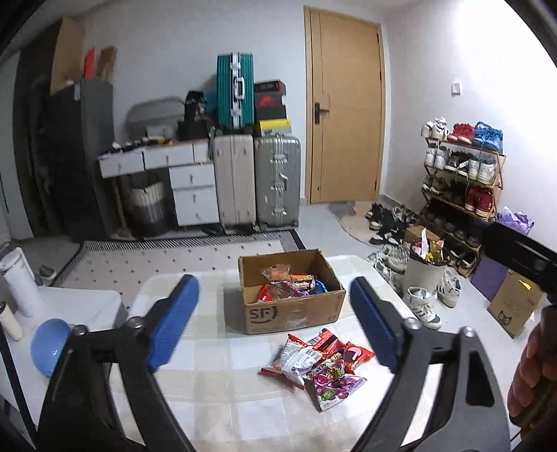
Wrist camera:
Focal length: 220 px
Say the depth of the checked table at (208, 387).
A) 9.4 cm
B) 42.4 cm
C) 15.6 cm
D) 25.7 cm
B
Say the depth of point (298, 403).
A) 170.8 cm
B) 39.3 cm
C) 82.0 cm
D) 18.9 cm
B
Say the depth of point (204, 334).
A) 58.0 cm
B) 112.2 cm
A
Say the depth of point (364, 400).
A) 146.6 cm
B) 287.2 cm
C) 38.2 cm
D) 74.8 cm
C
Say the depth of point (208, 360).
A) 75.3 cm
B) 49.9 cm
B
